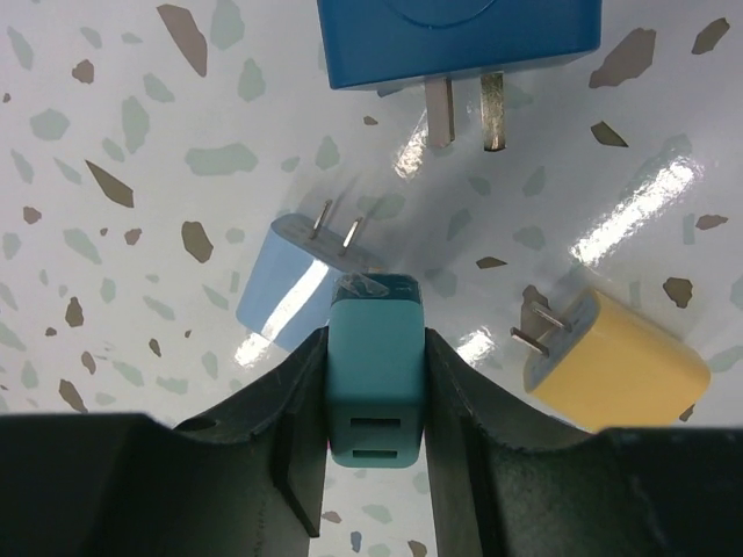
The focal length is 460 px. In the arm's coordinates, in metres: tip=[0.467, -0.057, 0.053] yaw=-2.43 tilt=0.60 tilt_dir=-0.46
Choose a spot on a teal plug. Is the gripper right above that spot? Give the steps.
Teal plug: pixel (375, 380)
Going straight down, the gripper lands at: (376, 340)
Gap right in the image ≈ 0.008 m
Gap up in the image ≈ 0.001 m
Image right, in the arm's axes = (cos(yaw), sin(yaw)) = (cos(-2.43), sin(-2.43)) = (-0.757, -0.653)
Image up, in the arm's axes = (-sin(yaw), cos(yaw)) = (0.653, -0.757)
Move = gap right × image right + gap up × image up = 0.008 × (-0.757, -0.653) + 0.001 × (0.653, -0.757) = (-0.005, -0.006) m
Goal = tip + move = (0.467, -0.057) + (-0.005, -0.006) = (0.462, -0.063) m
Length of the move = √((-0.005)² + (-0.006)²) = 0.008 m
Lined up (within 0.02 m)? 0.008 < 0.02, so yes
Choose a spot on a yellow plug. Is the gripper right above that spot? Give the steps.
Yellow plug: pixel (605, 368)
Going straight down, the gripper lands at: (376, 340)
Gap right in the image ≈ 0.073 m
Gap up in the image ≈ -0.009 m
Image right, in the arm's axes = (cos(yaw), sin(yaw)) = (cos(-2.43), sin(-2.43)) = (-0.757, -0.653)
Image up, in the arm's axes = (-sin(yaw), cos(yaw)) = (0.653, -0.757)
Move = gap right × image right + gap up × image up = 0.073 × (-0.757, -0.653) + (-0.009) × (0.653, -0.757) = (-0.061, -0.041) m
Goal = tip + move = (0.467, -0.057) + (-0.061, -0.041) = (0.406, -0.098) m
Length of the move = √((-0.061)² + (-0.041)²) = 0.073 m
Lined up (within 0.02 m)? 0.073 ≥ 0.02, so no
